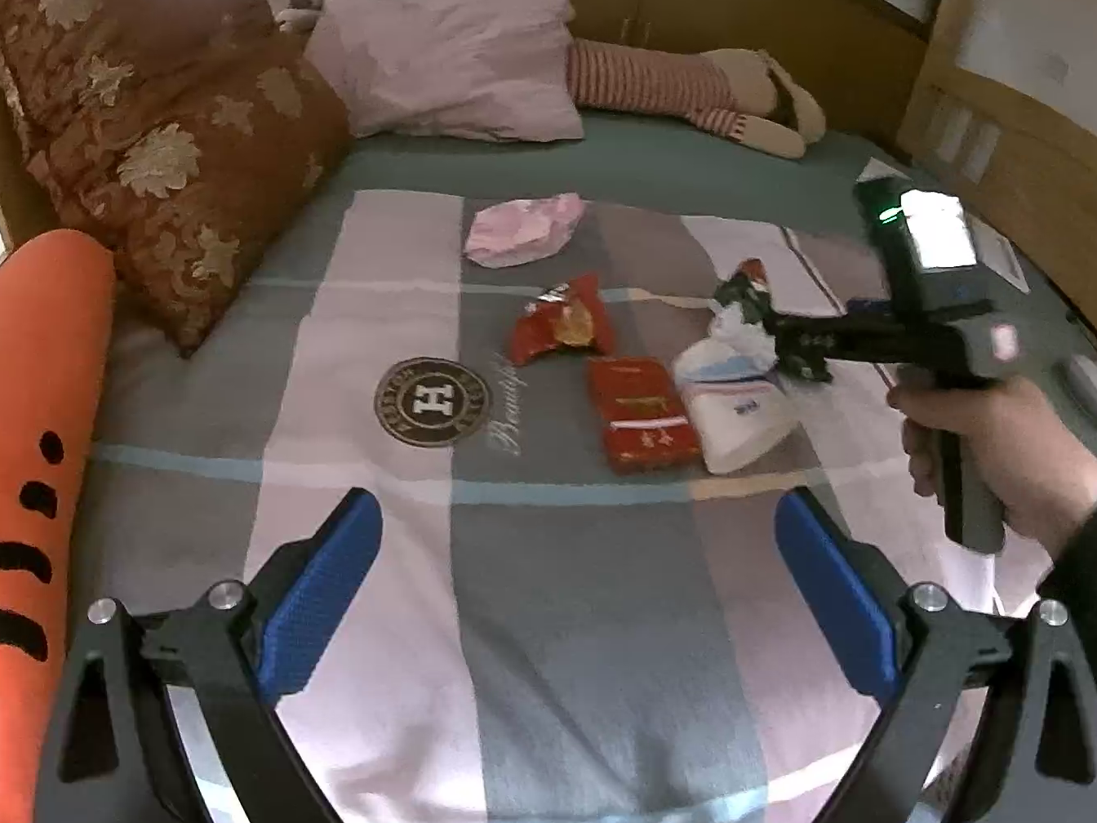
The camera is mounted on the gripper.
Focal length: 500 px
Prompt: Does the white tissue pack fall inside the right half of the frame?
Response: yes

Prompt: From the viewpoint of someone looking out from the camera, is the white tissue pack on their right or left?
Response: right

